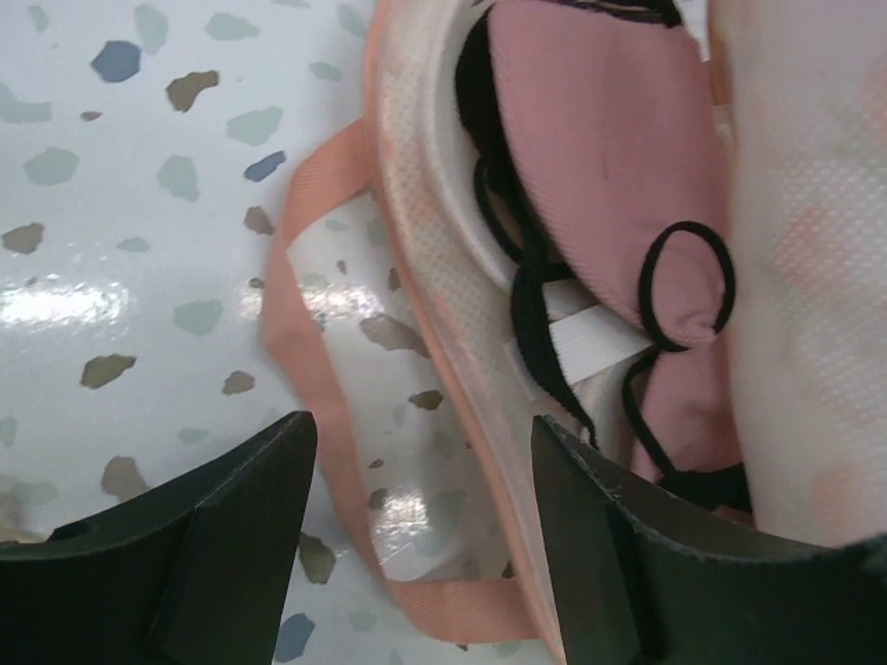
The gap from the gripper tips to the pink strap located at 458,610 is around 3in.
